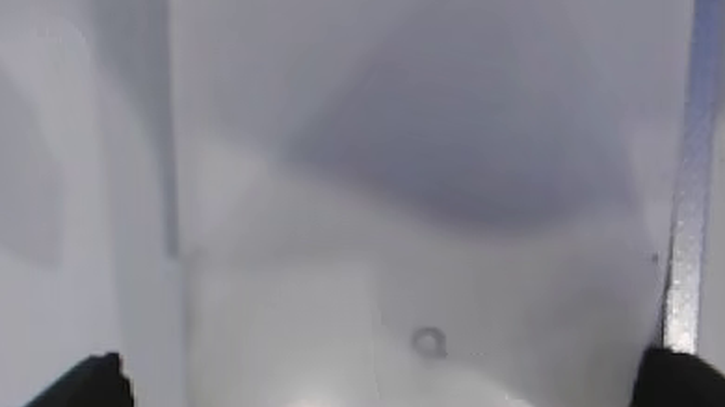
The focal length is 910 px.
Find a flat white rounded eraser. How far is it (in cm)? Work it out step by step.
Location: (426, 272)
Edge pixels: (186, 269), (664, 269)
Size in pixels = 664 - 186 = 478 px
Physical size ~ 6.2 cm
Depth = focal length * physical size / size in pixels = 910 * 6.2 / 478 = 11.8 cm
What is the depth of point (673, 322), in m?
0.153
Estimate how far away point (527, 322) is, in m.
0.121
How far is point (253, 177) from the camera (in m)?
0.115
